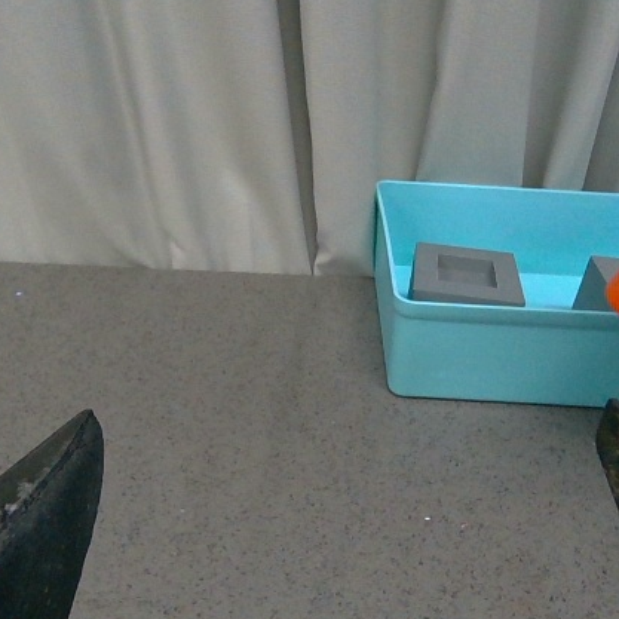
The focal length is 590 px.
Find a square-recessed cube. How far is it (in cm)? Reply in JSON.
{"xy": [452, 273], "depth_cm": 53.8}
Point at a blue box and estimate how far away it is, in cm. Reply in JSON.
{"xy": [541, 352], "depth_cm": 46.2}
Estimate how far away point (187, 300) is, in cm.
62.7
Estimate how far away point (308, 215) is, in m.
0.644
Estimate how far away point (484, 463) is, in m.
0.447
